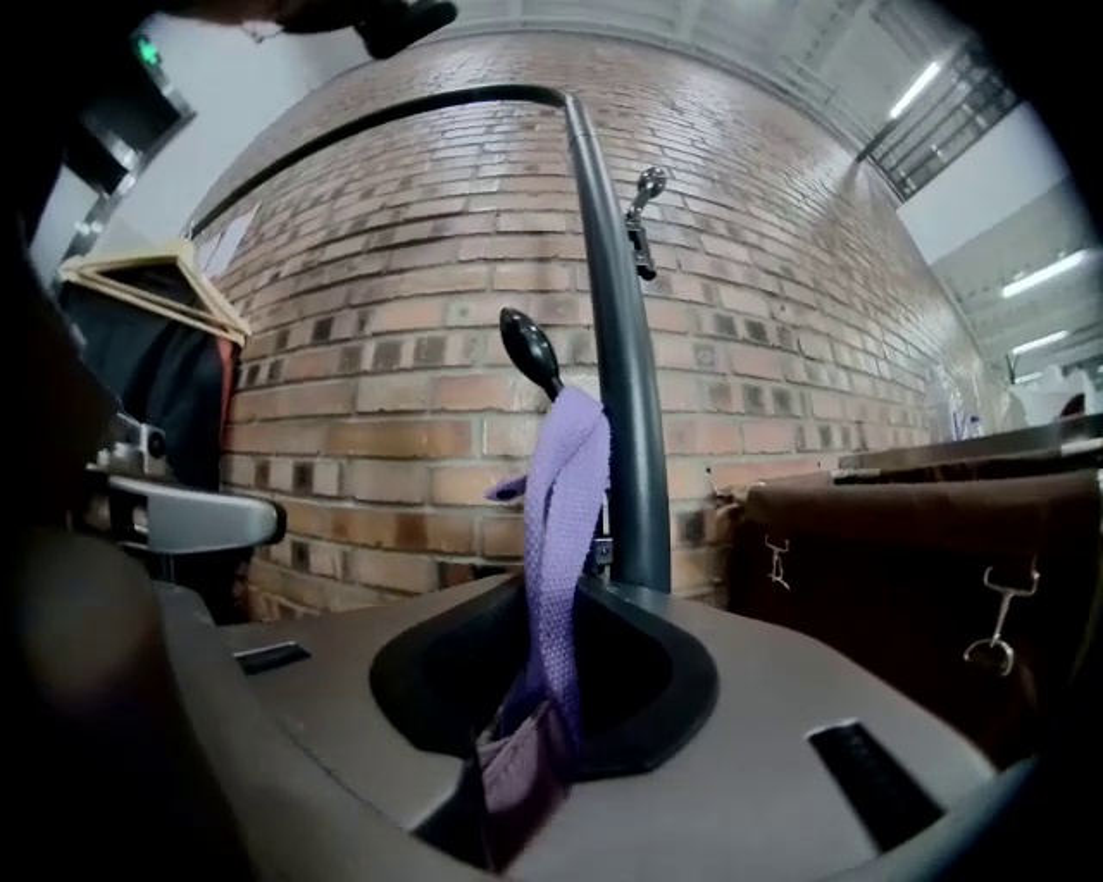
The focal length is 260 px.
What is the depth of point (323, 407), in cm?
32.6
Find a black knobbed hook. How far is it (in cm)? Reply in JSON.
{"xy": [531, 354], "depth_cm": 11.6}
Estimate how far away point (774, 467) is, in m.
0.35
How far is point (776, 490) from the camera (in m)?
0.20
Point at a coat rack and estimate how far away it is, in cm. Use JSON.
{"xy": [621, 433], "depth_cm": 10.9}
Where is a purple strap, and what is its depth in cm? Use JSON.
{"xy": [560, 519], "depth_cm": 9.4}
